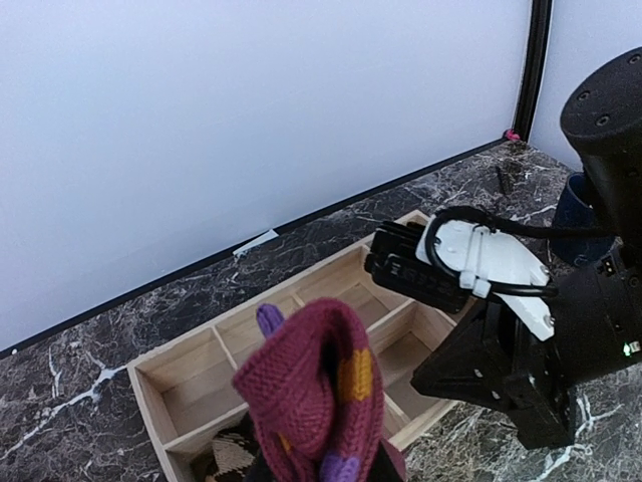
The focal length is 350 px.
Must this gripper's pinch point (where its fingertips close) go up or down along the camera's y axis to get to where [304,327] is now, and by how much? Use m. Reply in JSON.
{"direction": "up", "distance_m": 0.035}

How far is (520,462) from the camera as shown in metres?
0.196

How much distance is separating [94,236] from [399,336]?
0.330m

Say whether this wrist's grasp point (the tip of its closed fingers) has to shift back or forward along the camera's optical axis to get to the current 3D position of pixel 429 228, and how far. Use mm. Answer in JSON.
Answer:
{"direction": "forward", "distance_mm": 56}

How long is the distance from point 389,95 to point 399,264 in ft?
1.122

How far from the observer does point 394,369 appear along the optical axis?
273 mm

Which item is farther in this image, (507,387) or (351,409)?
(507,387)

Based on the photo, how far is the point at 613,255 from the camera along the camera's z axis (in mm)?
113

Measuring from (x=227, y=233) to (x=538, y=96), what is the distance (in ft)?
2.146

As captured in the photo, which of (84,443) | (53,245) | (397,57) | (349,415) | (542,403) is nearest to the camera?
(349,415)

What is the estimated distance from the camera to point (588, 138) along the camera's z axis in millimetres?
79

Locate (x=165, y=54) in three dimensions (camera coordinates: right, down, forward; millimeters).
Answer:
(-137, -173, 267)

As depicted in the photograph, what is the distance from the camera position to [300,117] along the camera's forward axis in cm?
38.0

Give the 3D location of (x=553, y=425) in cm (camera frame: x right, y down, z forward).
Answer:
(10.8, 8.2, 11.4)

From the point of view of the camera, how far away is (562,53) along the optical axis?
0.468 metres

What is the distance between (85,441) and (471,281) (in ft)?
1.094

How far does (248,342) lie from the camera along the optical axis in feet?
0.961

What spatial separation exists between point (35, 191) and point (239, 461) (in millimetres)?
308

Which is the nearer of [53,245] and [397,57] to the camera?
[53,245]

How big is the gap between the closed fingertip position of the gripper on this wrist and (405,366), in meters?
0.206

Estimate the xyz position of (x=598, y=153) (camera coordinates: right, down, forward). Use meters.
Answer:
(0.088, -0.027, 0.078)

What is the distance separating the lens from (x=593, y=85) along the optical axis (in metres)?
0.084

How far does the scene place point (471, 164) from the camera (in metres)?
0.509

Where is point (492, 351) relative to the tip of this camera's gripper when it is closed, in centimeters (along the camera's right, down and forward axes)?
(8.4, 0.1, 5.3)

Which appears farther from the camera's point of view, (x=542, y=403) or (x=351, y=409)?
(x=542, y=403)

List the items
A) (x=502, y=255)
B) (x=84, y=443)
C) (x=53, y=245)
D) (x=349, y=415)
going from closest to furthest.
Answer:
1. (x=349, y=415)
2. (x=502, y=255)
3. (x=84, y=443)
4. (x=53, y=245)

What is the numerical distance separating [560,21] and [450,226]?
0.639 metres
